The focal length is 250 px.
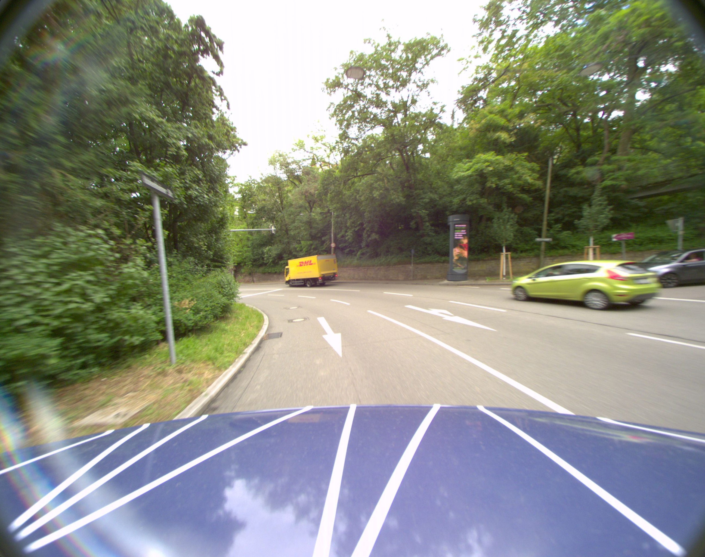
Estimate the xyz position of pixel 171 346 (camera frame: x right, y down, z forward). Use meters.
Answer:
(-4.03, 1.45, 5.47)

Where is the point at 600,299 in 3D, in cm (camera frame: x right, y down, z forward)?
(704, 51, 705)

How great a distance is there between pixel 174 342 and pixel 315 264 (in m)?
20.2

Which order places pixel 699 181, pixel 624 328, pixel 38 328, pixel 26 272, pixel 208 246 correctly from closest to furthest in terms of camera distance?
1. pixel 38 328
2. pixel 26 272
3. pixel 624 328
4. pixel 208 246
5. pixel 699 181

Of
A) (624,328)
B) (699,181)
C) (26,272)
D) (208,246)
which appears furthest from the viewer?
(699,181)

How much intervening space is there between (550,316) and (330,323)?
22.7 ft

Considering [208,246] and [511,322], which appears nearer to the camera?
[511,322]

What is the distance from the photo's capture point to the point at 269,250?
4006 cm

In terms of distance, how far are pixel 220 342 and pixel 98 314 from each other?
3.06 meters

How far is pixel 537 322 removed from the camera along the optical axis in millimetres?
6844

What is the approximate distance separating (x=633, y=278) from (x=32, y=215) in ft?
38.8

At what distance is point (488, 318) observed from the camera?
775cm

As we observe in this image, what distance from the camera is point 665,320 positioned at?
6147mm

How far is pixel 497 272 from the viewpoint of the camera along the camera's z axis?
20.4 m

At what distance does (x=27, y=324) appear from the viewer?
280 cm

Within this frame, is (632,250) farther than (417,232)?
No

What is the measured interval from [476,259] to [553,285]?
1343 cm

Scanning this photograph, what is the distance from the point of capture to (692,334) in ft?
16.4

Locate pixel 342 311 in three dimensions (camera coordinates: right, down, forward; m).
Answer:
(-0.51, 1.38, 11.22)

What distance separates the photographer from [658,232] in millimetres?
17140

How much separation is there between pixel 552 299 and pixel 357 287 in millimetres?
15732

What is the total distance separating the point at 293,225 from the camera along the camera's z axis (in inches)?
1401

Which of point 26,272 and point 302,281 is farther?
point 302,281
